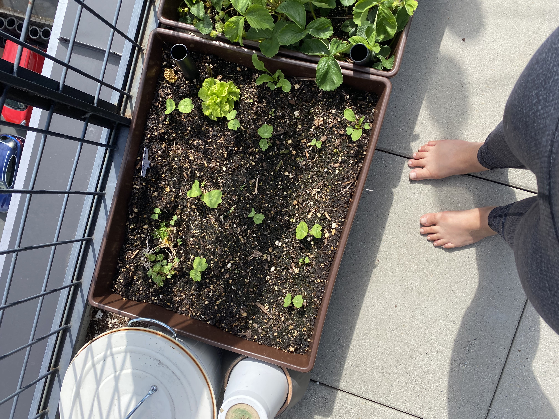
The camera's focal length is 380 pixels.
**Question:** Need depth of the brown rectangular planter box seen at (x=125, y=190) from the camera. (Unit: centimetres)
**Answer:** 81.4

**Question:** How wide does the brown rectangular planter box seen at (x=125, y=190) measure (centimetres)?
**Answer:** 49.1

